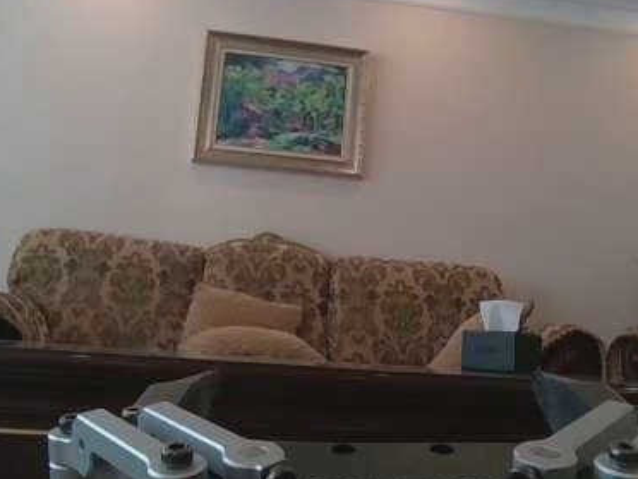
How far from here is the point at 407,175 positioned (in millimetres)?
3248

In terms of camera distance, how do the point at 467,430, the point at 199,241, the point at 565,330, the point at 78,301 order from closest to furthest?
the point at 467,430, the point at 565,330, the point at 78,301, the point at 199,241

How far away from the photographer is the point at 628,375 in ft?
6.907

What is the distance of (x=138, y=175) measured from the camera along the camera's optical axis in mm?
3100

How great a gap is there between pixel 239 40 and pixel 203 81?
10.62 inches

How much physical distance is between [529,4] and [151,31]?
1.935 metres

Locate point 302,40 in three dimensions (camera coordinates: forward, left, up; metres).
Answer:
(3.296, 0.078, 0.979)

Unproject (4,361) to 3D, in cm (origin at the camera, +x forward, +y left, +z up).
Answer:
(86.7, 40.0, -15.5)

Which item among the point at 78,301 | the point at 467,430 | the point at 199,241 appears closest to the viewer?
the point at 467,430

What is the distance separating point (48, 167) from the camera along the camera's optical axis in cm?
306.1

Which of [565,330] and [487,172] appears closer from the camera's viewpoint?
[565,330]

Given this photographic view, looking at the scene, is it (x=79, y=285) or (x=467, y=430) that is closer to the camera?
(x=467, y=430)

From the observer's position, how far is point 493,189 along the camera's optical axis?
129.43 inches

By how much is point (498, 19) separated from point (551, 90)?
0.460 metres

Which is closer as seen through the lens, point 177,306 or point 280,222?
point 177,306

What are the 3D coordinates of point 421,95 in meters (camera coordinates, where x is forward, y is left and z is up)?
(3.326, -0.510, 0.718)

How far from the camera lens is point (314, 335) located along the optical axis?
108.59 inches

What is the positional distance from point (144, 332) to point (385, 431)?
74.28 inches

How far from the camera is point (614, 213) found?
10.961 ft

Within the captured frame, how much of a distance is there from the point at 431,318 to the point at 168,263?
1.103 meters

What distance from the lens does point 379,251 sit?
317.1 centimetres

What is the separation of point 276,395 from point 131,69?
2.611 metres

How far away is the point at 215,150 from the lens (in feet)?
10.351
